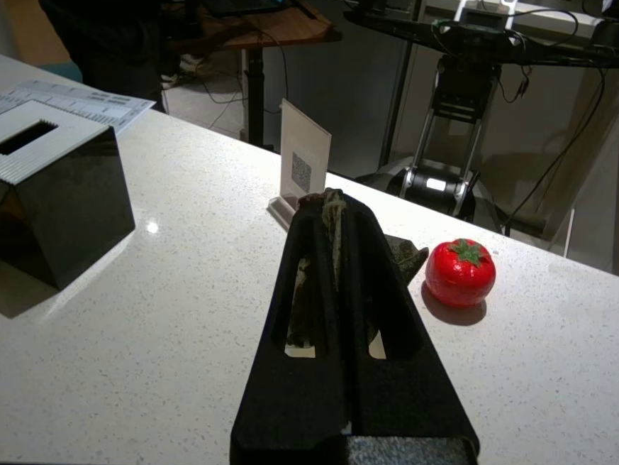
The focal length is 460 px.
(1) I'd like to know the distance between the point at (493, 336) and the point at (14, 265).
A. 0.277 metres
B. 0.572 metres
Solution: B. 0.572 metres
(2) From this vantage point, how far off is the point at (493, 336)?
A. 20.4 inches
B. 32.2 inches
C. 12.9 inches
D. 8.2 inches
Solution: A. 20.4 inches
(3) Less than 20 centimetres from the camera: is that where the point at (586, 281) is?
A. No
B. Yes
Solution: A. No
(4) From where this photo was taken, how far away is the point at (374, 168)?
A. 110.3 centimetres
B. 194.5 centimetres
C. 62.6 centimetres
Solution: B. 194.5 centimetres
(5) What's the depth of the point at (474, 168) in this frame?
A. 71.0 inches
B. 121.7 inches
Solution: A. 71.0 inches
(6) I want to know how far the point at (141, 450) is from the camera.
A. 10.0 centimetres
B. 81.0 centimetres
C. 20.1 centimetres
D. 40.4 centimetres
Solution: D. 40.4 centimetres
